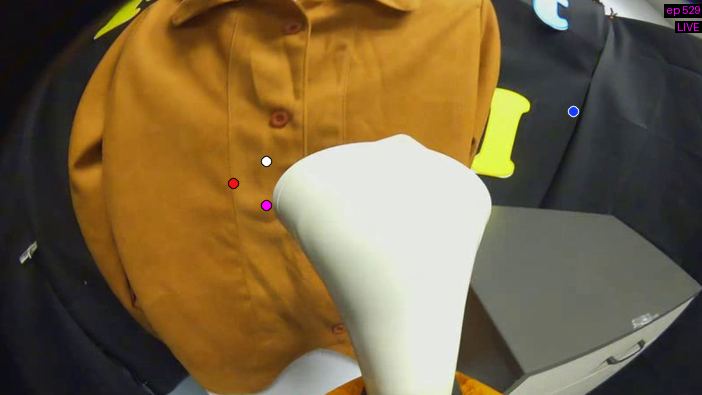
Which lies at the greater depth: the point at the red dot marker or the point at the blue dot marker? the point at the blue dot marker
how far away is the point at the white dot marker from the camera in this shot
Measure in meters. 0.201 m
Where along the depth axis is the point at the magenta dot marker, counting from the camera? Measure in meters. 0.210 m
